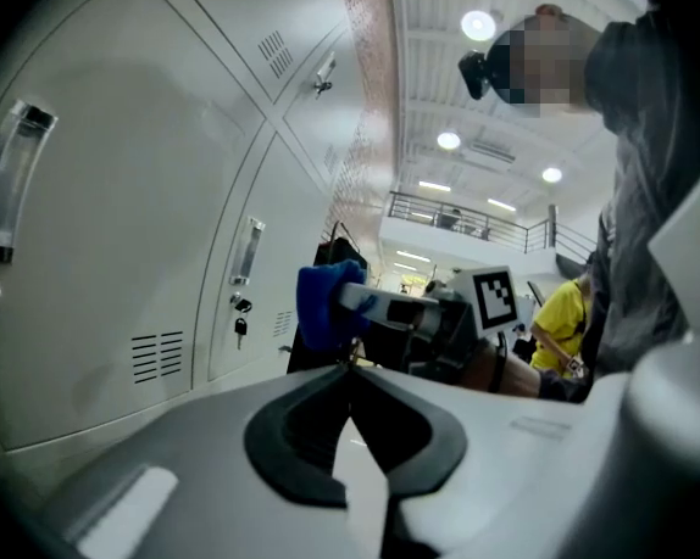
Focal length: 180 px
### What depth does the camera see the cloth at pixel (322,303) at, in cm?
15.9 cm.

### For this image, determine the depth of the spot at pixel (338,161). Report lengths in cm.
That's 48.4 cm.

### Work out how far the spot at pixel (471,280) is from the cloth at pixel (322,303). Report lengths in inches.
Approximately 5.3 in.

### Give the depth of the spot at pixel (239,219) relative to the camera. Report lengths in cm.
Its depth is about 23.4 cm.

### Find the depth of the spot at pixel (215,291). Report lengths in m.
0.222 m from the camera.

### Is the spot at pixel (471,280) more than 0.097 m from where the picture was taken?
Yes

